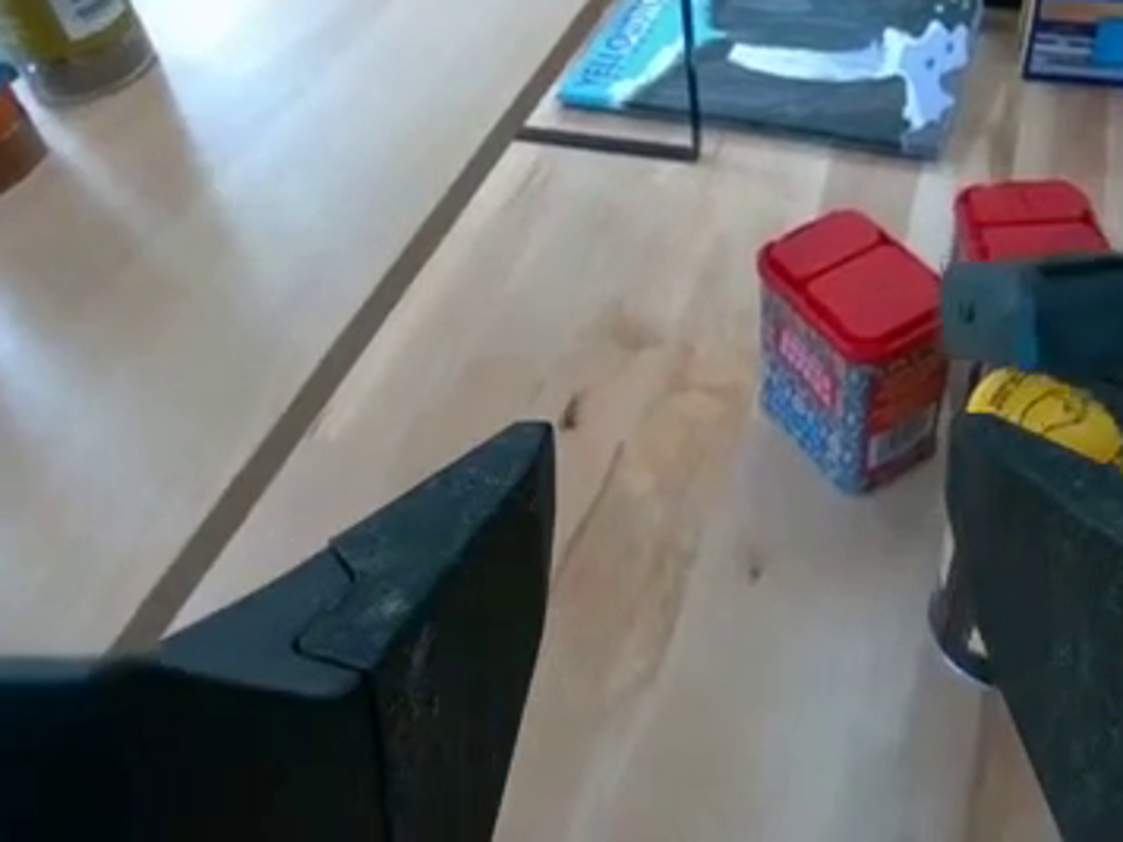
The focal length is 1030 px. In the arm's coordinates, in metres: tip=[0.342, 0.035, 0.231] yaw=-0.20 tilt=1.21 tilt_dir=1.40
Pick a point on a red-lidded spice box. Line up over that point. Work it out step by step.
Red-lidded spice box: at (853, 373)
Spot straight below the gripper: (756, 813)
Gap right in the picture ≈ 0.044 m
Gap up in the picture ≈ 0.166 m
Picture right, in the arm's axes = (cos(yaw), sin(yaw)) = (cos(-0.20), sin(-0.20)) = (0.980, -0.199)
Picture up, in the arm's axes = (-sin(yaw), cos(yaw)) = (0.199, 0.980)
Move = gap right · picture right + gap up · picture up = 0.044 · (0.980, -0.199) + 0.166 · (0.199, 0.980) = (0.076, 0.154) m
Target = tip + move = (0.342, 0.035) + (0.076, 0.154) = (0.418, 0.189) m
Length of the move = √(0.076² + 0.154²) = 0.172 m
Lined up before the move (within 0.02 m)? 0.172 ≥ 0.02, so no
